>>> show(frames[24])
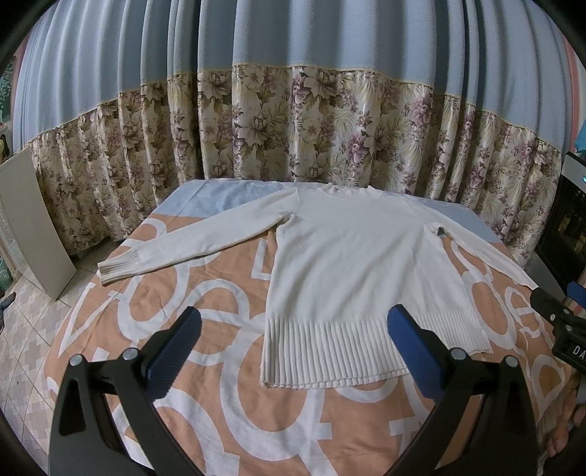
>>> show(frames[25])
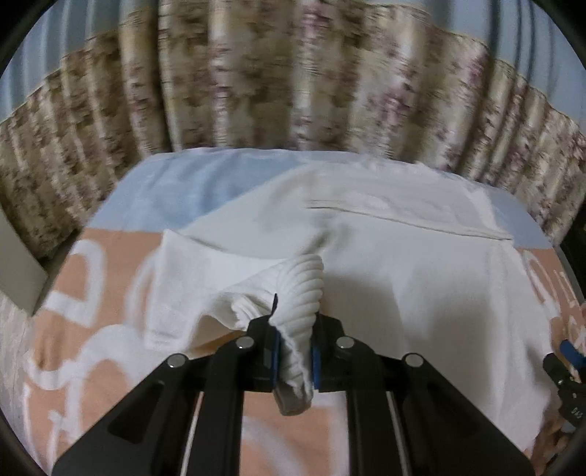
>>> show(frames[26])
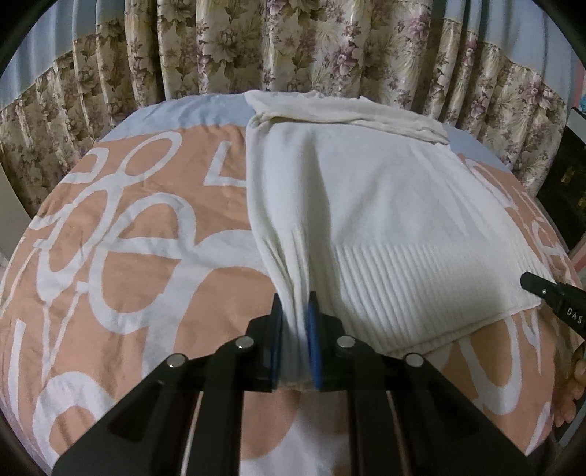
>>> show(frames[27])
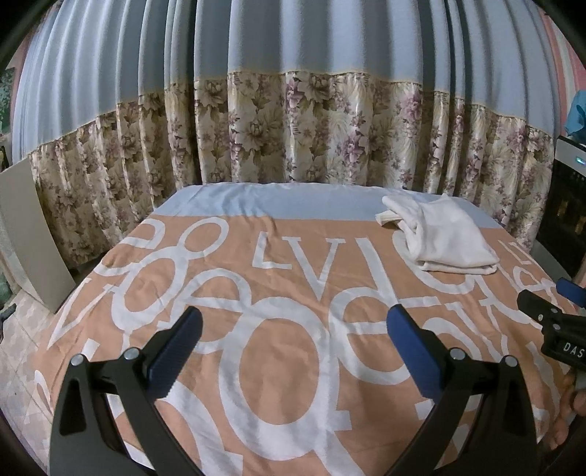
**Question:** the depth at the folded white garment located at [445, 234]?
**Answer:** 35.7 cm

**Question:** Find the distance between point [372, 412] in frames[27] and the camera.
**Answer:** 15.5 cm

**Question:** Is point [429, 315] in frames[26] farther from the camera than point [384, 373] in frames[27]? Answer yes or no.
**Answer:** no

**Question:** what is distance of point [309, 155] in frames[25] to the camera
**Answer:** 40.4 cm

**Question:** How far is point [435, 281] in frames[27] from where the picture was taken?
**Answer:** 31.2 cm

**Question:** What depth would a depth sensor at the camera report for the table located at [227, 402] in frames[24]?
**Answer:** 19.4 cm

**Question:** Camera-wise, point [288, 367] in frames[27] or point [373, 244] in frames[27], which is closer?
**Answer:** point [288, 367] in frames[27]

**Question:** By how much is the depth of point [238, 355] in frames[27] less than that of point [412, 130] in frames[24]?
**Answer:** 45.1 cm

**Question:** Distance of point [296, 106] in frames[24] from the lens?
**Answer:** 70.8 cm

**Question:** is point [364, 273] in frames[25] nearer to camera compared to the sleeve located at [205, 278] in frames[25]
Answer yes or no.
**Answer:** no

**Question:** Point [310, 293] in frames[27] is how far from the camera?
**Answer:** 29.9 cm

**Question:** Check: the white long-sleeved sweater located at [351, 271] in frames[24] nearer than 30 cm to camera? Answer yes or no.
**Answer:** no

